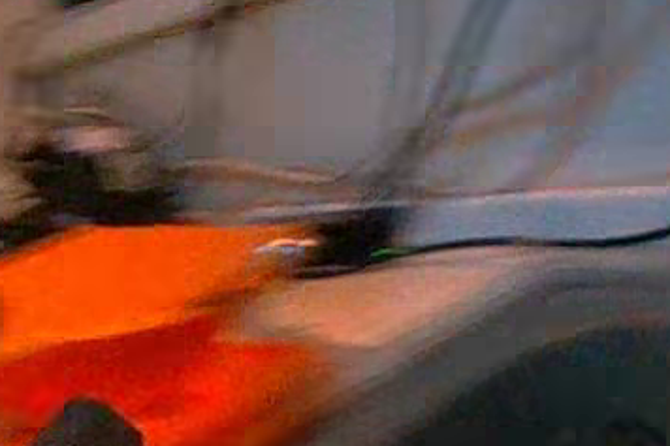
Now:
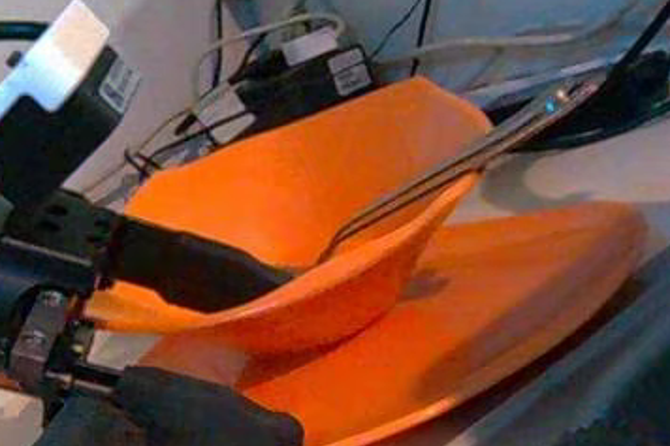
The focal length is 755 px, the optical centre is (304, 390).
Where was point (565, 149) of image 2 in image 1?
[306, 279]
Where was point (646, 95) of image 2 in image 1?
[378, 243]
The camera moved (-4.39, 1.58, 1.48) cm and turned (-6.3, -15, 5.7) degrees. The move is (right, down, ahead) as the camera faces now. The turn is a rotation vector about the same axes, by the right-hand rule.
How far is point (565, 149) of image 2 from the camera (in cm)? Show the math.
Same point in image 1: (306, 279)
Lens distortion: small
Without the rotation = (306, 279) rotated by (6.3, 15, -5.7) degrees = (494, 177)
Parallax in x = 494 - 565 = -71 px
Pixels from centre = 494 - 304 = 190 px
Depth = (focal length × move right - pixels from centre × move ahead) / parallax = (755 × (-4.39) - 190 × 1.48) / (-71) = (-3314.45 - 281.2) / (-71) = -3595.65 / (-71) = 50.6 cm
